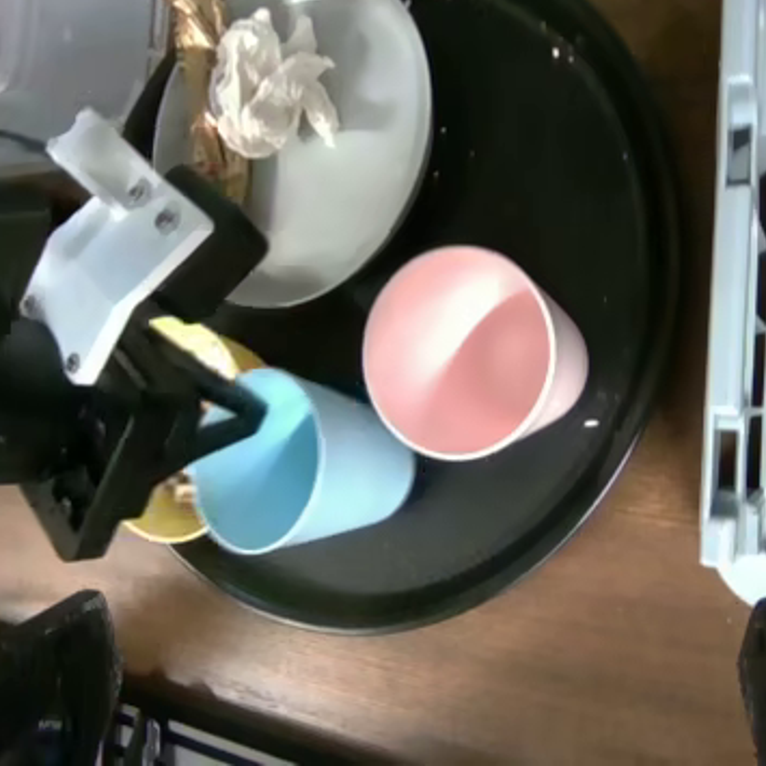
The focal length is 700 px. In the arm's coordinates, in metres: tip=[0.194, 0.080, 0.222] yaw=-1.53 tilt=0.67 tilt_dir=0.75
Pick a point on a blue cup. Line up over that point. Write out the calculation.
Blue cup: at (322, 430)
Spot straight below the gripper: (668, 485)
Gap right in the image ≈ -0.125 m
Gap up in the image ≈ 0.024 m
Image right, in the arm's axes = (cos(yaw), sin(yaw)) = (cos(-1.53), sin(-1.53)) = (0.041, -0.999)
Image up, in the arm's axes = (-sin(yaw), cos(yaw)) = (0.999, 0.041)
Move = gap right × image right + gap up × image up = -0.125 × (0.041, -0.999) + 0.024 × (0.999, 0.041) = (0.019, 0.126) m
Target = tip + move = (0.194, 0.080) + (0.019, 0.126) = (0.213, 0.206) m
Length of the move = √(0.019² + 0.126²) = 0.127 m
Lined up to begin with (within 0.02 m)? 0.127 ≥ 0.02, so no
